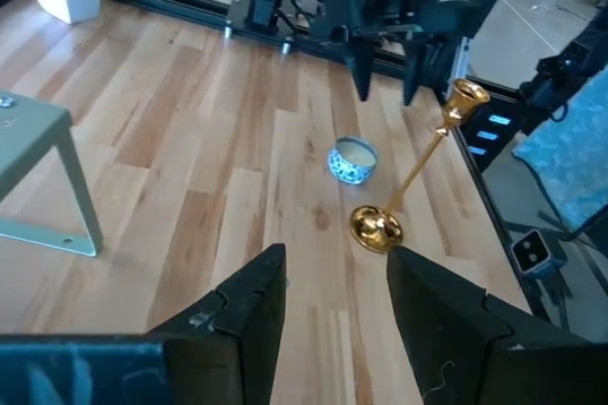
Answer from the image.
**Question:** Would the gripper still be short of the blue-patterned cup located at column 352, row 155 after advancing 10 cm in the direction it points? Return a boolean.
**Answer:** True

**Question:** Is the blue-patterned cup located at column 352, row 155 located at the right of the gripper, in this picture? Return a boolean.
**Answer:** True

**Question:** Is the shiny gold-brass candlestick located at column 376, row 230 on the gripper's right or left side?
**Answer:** Right, no doubt.

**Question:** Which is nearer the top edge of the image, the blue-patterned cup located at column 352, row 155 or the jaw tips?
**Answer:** The blue-patterned cup located at column 352, row 155 is nearer the top of the image than the jaw tips.

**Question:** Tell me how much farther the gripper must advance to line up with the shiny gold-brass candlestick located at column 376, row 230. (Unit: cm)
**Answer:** About 29 cm, forward only.

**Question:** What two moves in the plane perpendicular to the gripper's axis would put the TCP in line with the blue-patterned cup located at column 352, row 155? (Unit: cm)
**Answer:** The in-plane displacement from the gripper axis to the blue-patterned cup located at column 352, row 155 amounts to 5 cm to the right and 5 cm down.

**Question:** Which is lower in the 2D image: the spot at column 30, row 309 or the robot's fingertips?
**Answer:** The spot at column 30, row 309 is lower in the 2D image.

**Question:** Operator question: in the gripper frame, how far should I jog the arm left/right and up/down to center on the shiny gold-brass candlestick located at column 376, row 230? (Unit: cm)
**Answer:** Shift 7 cm to the right and 12 cm down.

